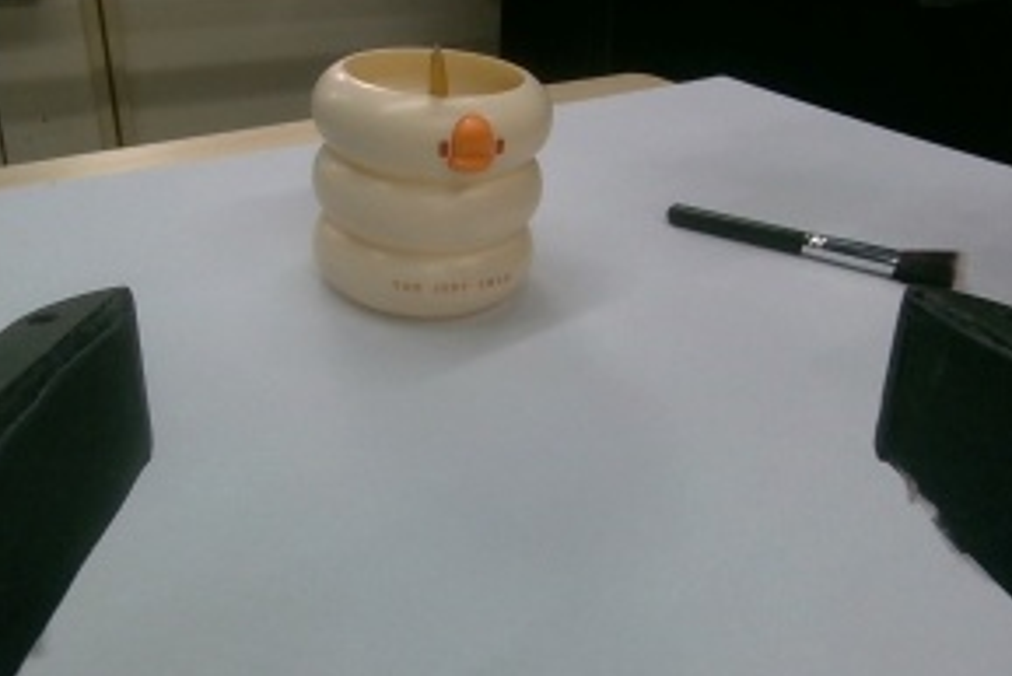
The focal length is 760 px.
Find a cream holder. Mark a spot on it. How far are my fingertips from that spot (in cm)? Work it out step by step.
Where the fingertips would meet: pixel (500, 313), depth ≈ 11.4 cm
Cream holder: pixel (428, 180), depth ≈ 29.8 cm
Forward = object depth − fingertip depth = 29.8 − 11.4 = 18.4 cm
Right of the fingertips ≈ -1.2 cm
Down from the fingertips ≈ -4.0 cm
Total distance = √(forward² + right² + down²) = √(18.4² + (-1.2)² + (-4.0)²) = 18.9 cm
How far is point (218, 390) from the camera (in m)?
0.285
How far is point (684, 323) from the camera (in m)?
0.346
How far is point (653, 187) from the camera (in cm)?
48.4
